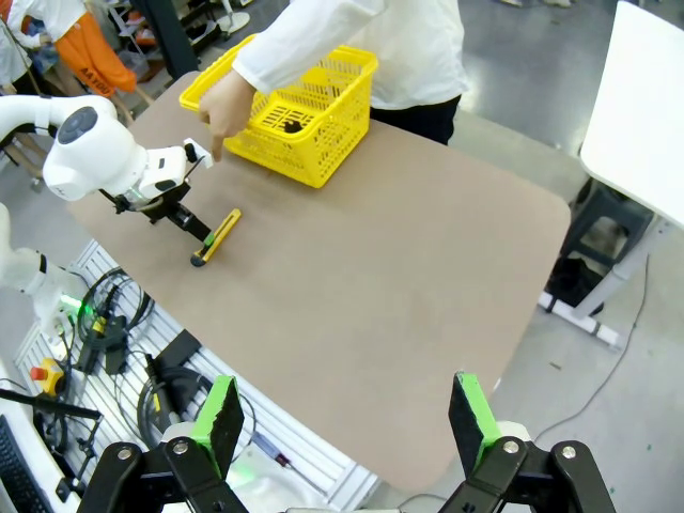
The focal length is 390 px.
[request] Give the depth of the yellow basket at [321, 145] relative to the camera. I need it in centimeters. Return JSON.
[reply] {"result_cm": 65.7}
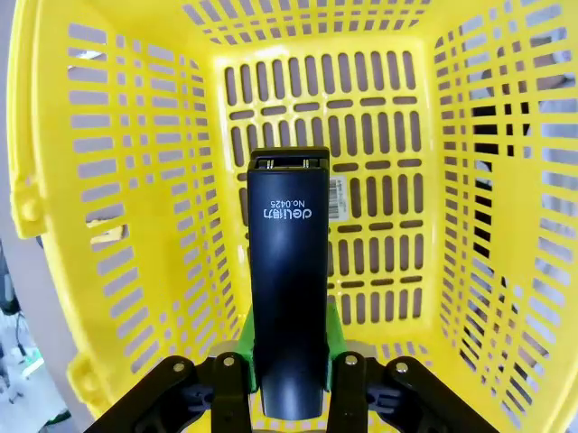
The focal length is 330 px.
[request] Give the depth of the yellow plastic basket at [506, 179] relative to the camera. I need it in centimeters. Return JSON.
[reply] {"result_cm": 16.8}
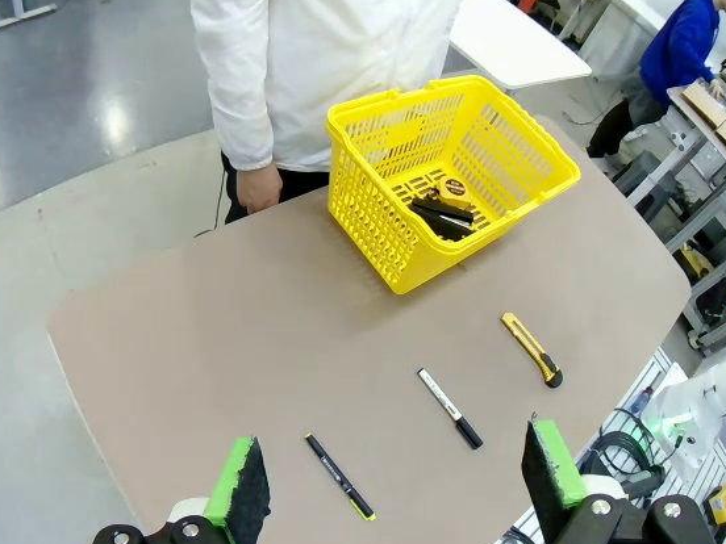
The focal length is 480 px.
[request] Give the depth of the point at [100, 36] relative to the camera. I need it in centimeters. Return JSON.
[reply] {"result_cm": 216.5}
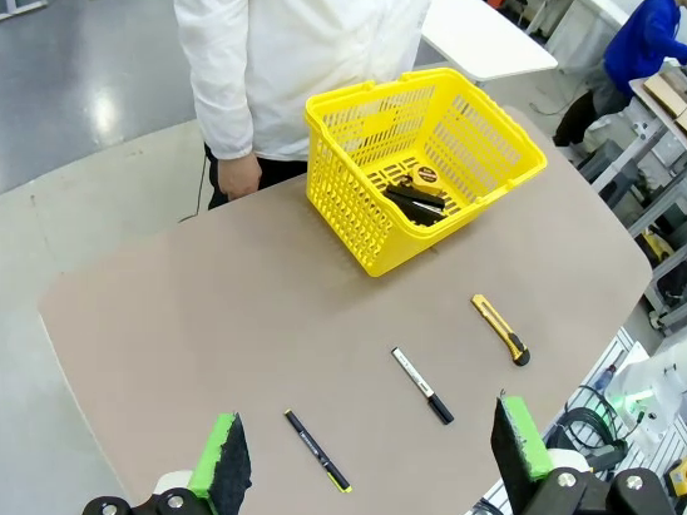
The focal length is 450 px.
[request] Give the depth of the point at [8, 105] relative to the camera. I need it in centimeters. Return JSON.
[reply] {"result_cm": 172.1}
